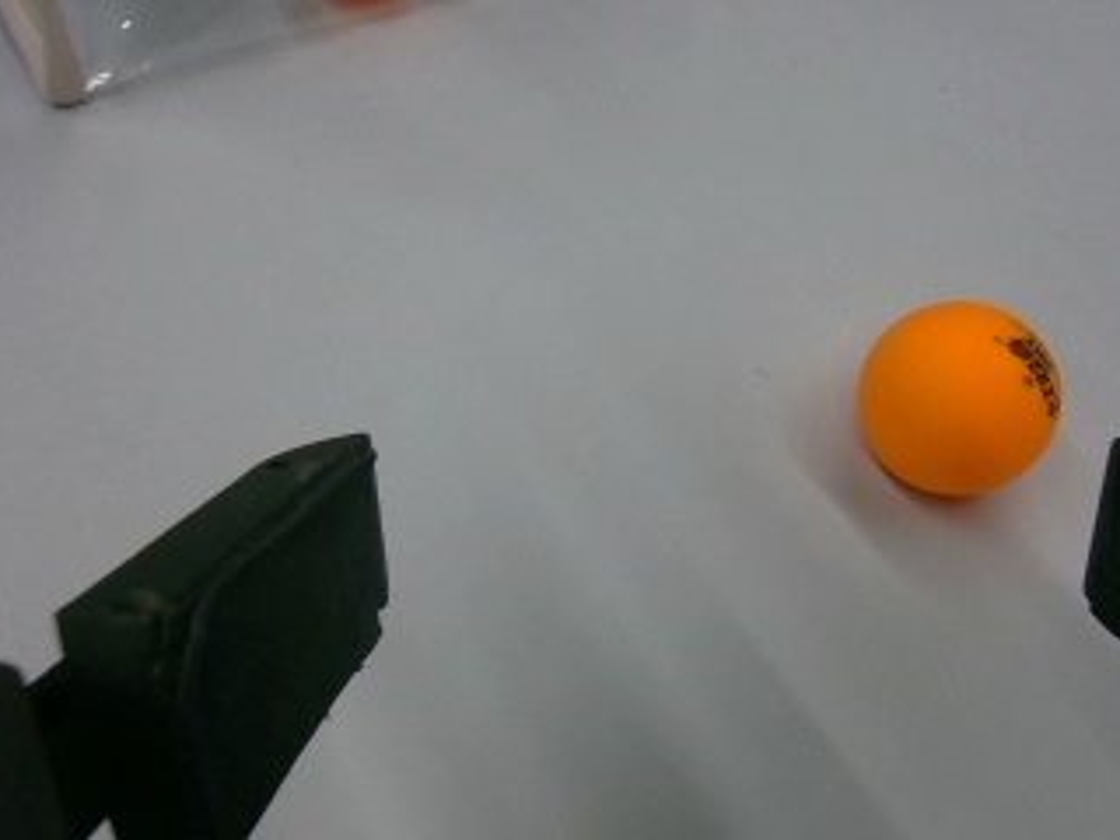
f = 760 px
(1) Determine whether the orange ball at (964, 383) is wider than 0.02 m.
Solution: Yes
